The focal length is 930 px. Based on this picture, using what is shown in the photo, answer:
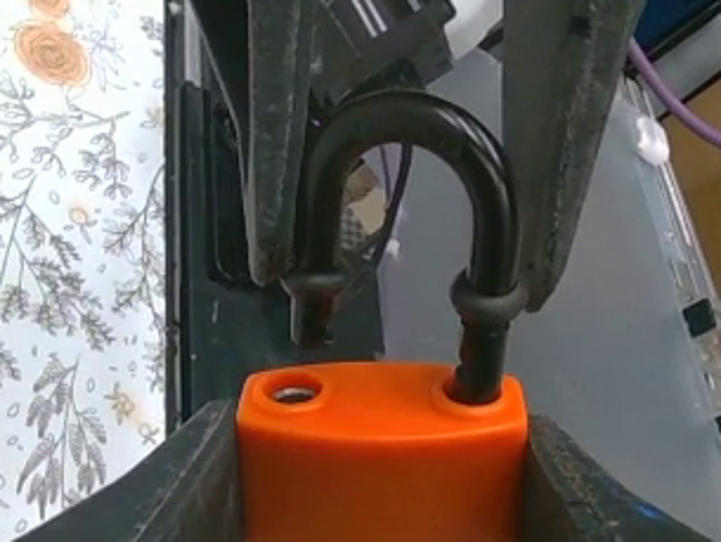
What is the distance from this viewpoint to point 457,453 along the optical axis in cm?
12.6

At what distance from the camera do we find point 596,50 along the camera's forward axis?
0.424 feet

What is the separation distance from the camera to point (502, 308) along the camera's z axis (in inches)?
4.88

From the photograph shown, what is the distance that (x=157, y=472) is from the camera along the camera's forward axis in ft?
0.363

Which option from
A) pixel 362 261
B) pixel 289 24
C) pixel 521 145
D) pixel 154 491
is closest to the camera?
pixel 154 491

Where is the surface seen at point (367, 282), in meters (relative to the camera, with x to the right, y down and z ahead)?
(0.005, 0.008, 0.554)

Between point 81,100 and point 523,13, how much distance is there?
36.9 cm

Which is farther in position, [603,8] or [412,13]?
[412,13]

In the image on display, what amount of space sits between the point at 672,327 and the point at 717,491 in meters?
0.149

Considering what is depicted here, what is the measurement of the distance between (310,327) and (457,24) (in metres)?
0.338

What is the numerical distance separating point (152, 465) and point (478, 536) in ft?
0.160

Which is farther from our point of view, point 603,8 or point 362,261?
point 362,261

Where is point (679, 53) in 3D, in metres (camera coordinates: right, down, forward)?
(0.847, -0.574, 2.451)

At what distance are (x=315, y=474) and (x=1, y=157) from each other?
1.149 feet

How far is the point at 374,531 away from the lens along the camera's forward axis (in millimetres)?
131

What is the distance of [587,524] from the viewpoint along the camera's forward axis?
0.094 m

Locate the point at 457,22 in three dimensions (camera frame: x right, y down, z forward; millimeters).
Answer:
(47, -117, 445)

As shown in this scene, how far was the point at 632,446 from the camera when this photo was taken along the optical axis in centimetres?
66.9

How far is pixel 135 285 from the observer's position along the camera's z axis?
44.6 centimetres

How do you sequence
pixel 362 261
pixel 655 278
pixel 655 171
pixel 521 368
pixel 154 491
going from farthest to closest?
pixel 655 171, pixel 655 278, pixel 521 368, pixel 362 261, pixel 154 491

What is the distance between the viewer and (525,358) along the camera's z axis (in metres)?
0.633

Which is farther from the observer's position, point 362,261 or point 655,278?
point 655,278

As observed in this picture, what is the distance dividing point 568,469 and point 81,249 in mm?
359
